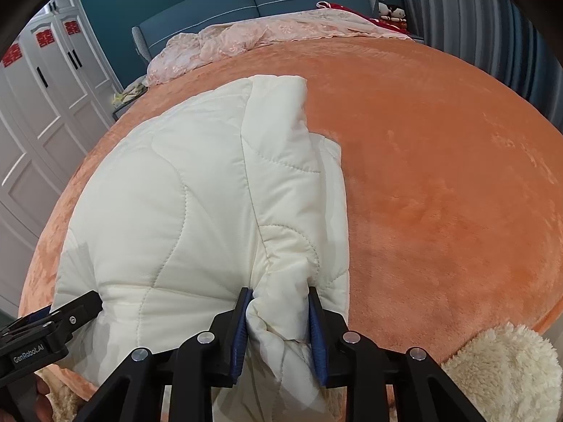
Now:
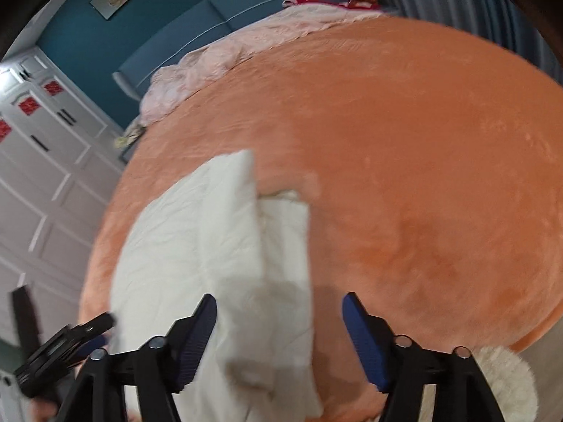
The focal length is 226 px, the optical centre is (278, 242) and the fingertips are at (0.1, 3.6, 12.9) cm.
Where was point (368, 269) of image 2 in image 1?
[395, 221]
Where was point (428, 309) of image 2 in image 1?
[458, 269]
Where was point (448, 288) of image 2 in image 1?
[475, 253]
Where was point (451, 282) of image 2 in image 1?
[476, 248]
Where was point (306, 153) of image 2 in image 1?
[327, 118]
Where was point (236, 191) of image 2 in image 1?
[294, 106]
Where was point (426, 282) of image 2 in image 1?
[453, 242]
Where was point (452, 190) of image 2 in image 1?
[470, 173]
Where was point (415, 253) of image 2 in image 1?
[441, 215]
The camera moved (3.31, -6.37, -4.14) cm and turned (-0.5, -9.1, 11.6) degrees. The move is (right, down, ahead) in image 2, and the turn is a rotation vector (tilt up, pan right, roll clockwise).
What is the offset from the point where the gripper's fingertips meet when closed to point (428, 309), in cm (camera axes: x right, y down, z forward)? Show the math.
Match in image 1: (458, 269)
Lens distortion: too large to triangulate
Depth by eye ~ 14.7 cm
Right of the camera ~ 12.1 cm
Down from the camera ~ 5.4 cm
From the fingertips = (right, down, depth) - fingertips = (12.1, 5.4, 14.7) - (0.1, 3.6, 12.9) = (12.0, 1.8, 1.8) cm
Would the fingertips close on that exact spot? no
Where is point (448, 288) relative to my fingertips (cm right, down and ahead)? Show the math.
Match in image 1: (475, 253)
Lens distortion: too large to triangulate
Depth by eye ~ 14.5 cm
Right of the camera ~ 14.1 cm
Down from the camera ~ 3.9 cm
From the fingertips = (right, down, depth) - fingertips = (14.1, 3.9, 14.5) - (0.1, 3.6, 12.9) = (14.0, 0.3, 1.6) cm
Would the fingertips close on that exact spot? no
